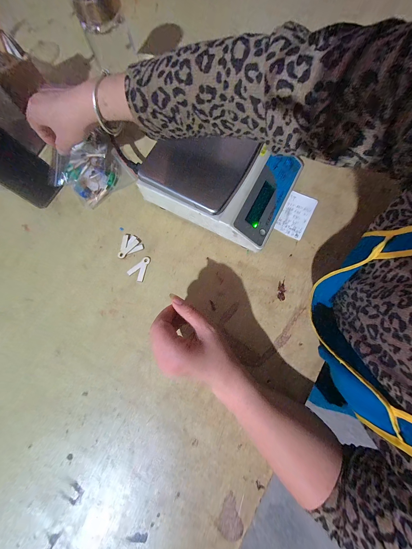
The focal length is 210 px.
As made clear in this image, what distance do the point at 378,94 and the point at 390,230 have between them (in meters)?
0.140

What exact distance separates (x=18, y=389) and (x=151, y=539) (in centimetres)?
28.9

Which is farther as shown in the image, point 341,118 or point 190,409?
point 190,409

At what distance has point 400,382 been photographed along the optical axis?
0.629ft

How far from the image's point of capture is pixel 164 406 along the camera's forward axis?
0.320 meters

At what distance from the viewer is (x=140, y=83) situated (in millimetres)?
234

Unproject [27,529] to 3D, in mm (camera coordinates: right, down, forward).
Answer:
(-250, 356, 289)

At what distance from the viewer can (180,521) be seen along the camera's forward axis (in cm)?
28.6

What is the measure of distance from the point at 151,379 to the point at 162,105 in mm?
380

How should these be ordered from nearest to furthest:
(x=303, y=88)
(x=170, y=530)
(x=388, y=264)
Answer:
(x=303, y=88)
(x=388, y=264)
(x=170, y=530)

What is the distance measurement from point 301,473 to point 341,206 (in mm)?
418

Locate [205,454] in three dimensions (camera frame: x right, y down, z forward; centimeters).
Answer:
(-0.1, 26.4, 30.3)

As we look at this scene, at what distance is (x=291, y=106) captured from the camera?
188 mm

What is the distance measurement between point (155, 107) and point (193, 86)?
55 mm

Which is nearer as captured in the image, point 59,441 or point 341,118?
point 341,118

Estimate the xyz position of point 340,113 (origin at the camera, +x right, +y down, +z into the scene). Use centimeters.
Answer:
(11.2, -13.4, 17.3)

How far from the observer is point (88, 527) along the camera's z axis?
288 millimetres

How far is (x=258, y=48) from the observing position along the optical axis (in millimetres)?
187

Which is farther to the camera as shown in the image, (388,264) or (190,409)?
(190,409)

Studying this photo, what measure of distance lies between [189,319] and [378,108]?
259mm

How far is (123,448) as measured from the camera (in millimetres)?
310

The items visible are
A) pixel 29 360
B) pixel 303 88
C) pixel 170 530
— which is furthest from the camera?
pixel 29 360

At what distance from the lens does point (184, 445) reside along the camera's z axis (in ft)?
1.006
